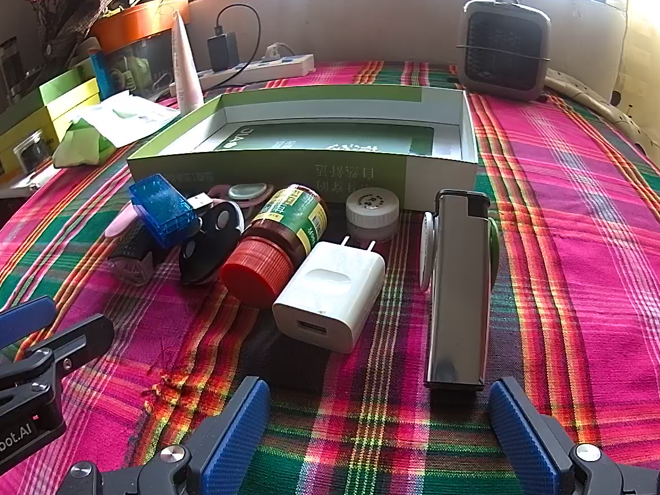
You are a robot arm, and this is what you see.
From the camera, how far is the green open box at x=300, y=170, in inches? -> 7.3
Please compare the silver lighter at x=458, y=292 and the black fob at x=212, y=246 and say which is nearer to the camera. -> silver lighter
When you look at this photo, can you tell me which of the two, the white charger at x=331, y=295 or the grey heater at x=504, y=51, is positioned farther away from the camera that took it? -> grey heater
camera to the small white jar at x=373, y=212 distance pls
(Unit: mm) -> 166
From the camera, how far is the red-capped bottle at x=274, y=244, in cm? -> 13.8
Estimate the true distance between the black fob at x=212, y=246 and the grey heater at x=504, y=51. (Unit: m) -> 0.405
